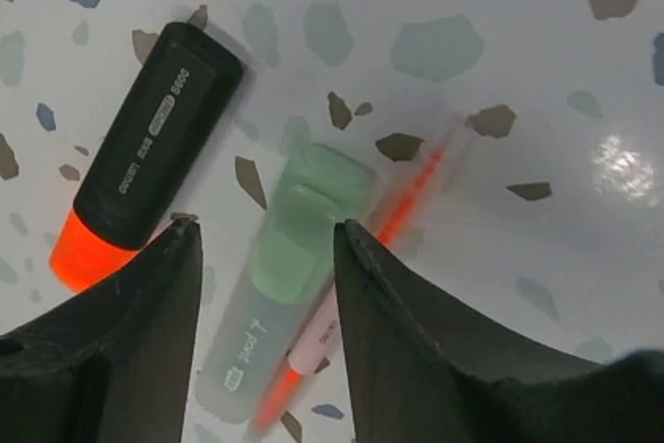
1. From the camera's view, a person staring at the pink pen located at (386, 224) hears 'look at the green pen located at (283, 272)'. Which way do they turn, right or left?
left
2. To find the green pen located at (283, 272) in the image after spotting the pink pen located at (386, 224), should I look left or right?
left
